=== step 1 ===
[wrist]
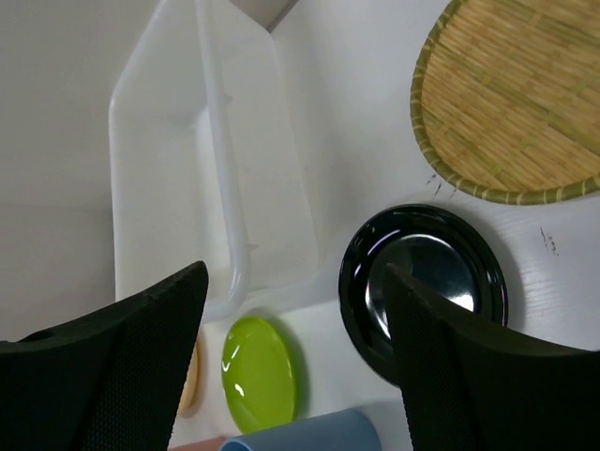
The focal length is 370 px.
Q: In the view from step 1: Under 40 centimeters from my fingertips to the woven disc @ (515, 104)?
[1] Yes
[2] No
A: [1] Yes
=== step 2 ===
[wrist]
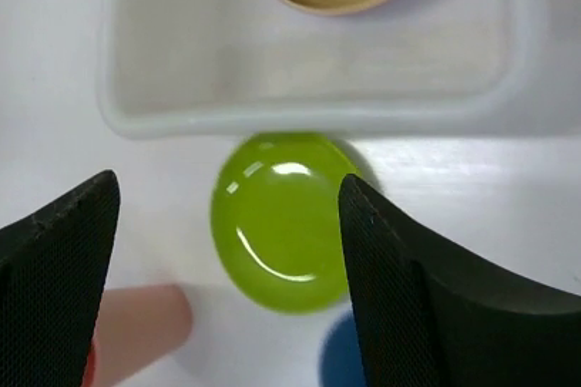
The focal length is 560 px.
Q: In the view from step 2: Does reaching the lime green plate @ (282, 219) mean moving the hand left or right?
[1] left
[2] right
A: [2] right
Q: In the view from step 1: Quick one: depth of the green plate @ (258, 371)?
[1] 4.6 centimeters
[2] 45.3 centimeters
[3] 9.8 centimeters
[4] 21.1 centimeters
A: [2] 45.3 centimeters
